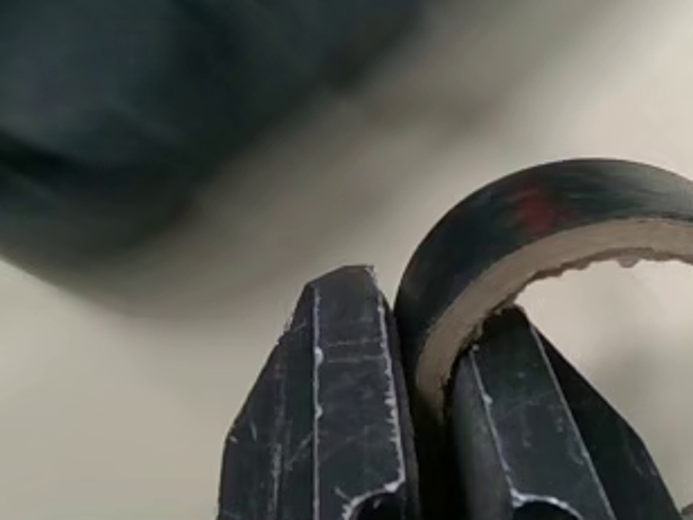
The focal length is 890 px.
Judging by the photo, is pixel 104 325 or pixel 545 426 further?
pixel 104 325

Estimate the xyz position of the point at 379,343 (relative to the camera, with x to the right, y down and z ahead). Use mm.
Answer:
(3, 7, 79)

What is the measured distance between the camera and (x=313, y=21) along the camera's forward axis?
0.12 meters

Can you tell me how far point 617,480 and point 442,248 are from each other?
38mm

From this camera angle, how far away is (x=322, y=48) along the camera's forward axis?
0.13m

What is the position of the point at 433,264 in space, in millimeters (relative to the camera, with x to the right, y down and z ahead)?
(9, 0, 96)

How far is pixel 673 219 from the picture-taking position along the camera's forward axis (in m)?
0.08

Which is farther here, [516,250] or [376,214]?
[376,214]

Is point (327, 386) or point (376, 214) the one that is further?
point (376, 214)

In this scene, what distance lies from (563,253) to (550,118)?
0.06 metres

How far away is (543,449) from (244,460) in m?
0.02

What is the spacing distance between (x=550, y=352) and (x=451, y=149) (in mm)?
56

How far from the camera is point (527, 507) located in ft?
0.20

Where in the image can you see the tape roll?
(651, 334)

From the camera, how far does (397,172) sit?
0.13 metres

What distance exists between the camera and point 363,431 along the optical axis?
2.62 inches

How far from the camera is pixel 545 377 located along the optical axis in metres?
0.08

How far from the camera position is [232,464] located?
0.228 feet
